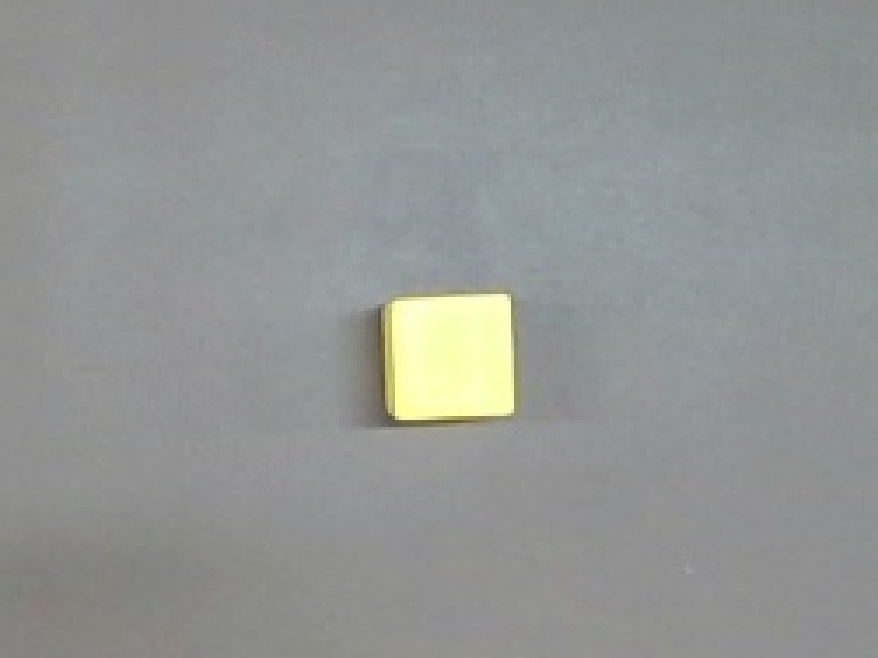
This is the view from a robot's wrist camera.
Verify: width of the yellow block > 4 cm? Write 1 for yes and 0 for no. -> 1
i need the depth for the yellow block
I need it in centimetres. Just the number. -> 55.5
